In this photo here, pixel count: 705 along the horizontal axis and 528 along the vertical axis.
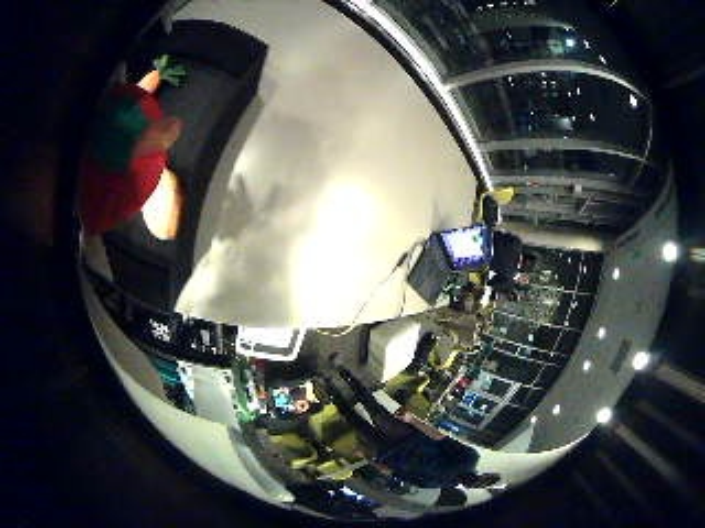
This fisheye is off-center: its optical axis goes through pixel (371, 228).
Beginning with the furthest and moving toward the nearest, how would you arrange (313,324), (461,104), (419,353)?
(419,353) > (461,104) > (313,324)

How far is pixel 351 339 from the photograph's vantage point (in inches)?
51.85

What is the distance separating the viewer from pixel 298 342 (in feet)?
2.65

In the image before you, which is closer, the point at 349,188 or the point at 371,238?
the point at 349,188

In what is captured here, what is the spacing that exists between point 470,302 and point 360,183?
161.6 centimetres

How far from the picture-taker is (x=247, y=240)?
0.901ft

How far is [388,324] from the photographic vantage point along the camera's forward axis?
145.4 cm

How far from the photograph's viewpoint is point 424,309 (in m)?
0.77

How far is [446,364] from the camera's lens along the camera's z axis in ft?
7.09

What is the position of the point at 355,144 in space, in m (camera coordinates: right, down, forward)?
(-0.048, -0.204, 0.419)

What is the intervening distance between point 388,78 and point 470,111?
8.440ft

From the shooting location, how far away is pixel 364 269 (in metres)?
0.48

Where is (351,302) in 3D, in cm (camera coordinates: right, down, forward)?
(-6.6, 24.8, 46.0)

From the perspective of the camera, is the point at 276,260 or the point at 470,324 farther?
the point at 470,324

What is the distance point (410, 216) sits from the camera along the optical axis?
60.5cm

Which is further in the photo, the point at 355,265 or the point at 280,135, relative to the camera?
the point at 355,265

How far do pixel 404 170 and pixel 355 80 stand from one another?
0.33 m

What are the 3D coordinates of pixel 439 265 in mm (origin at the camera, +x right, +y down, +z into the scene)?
(332, 227, 779)

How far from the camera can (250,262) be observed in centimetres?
27.8

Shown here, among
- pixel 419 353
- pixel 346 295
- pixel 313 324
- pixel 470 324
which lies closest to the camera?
pixel 313 324

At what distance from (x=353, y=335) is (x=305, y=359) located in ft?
1.61

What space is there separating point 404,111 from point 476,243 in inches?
25.07

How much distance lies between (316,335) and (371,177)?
4.234ft
